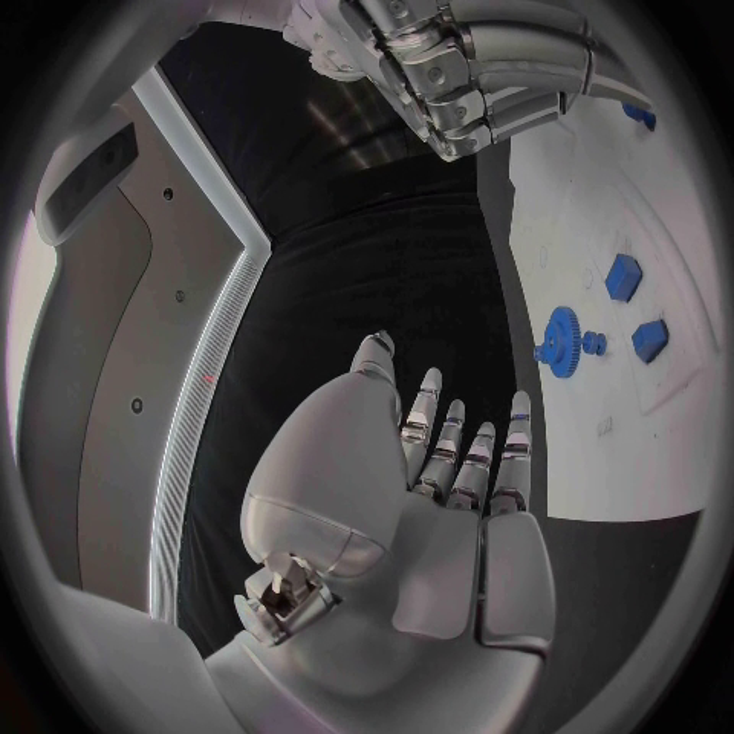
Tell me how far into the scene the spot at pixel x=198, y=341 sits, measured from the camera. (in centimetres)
About 111.5 centimetres.
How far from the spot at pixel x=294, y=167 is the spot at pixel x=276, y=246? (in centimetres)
About 62.8 centimetres.
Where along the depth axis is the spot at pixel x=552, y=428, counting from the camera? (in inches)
About 7.5 inches.
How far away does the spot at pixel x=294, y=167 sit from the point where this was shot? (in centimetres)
About 104.1 centimetres.
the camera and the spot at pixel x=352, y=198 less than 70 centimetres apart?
No.
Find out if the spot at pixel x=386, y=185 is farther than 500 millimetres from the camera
Yes.
